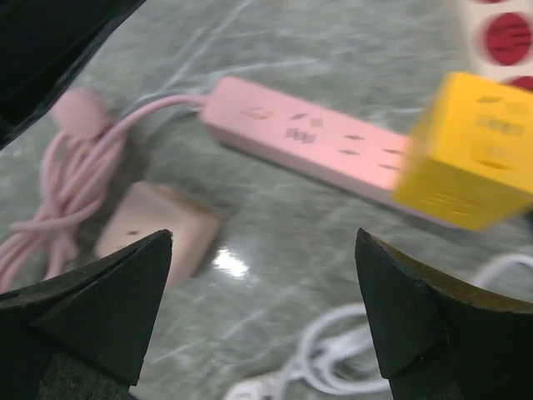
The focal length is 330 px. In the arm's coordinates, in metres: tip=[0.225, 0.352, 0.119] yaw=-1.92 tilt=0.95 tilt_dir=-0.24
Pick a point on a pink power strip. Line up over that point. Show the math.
Pink power strip: at (337, 149)
Where the gripper would land: (289, 230)
Error right in the picture ≈ 0.037 m
Error up in the picture ≈ 0.056 m
Picture right, in the arm's axes = (cos(yaw), sin(yaw)) = (cos(-1.92), sin(-1.92)) = (-0.342, -0.940)
Picture up, in the arm's axes = (-sin(yaw), cos(yaw)) = (0.940, -0.342)
Move = error right × picture right + error up × picture up = 0.037 × (-0.342, -0.940) + 0.056 × (0.940, -0.342) = (0.040, -0.054) m
New position = tip + move = (0.225, 0.352) + (0.040, -0.054) = (0.265, 0.298) m
Distance to move = √(0.040² + (-0.054)²) = 0.067 m
Lined up already (within 0.02 m)? 0.067 ≥ 0.02, so no
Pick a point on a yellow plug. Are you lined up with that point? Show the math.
Yellow plug: at (467, 175)
Where the gripper would land: (289, 230)
Error right in the picture ≈ 0.098 m
Error up in the picture ≈ 0.030 m
Picture right, in the arm's axes = (cos(yaw), sin(yaw)) = (cos(-1.92), sin(-1.92)) = (-0.342, -0.940)
Picture up, in the arm's axes = (-sin(yaw), cos(yaw)) = (0.940, -0.342)
Move = error right × picture right + error up × picture up = 0.098 × (-0.342, -0.940) + 0.030 × (0.940, -0.342) = (-0.005, -0.102) m
New position = tip + move = (0.225, 0.352) + (-0.005, -0.102) = (0.220, 0.250) m
Distance to move = √((-0.005)² + (-0.102)²) = 0.102 m
Lined up (within 0.02 m)? 0.102 ≥ 0.02, so no
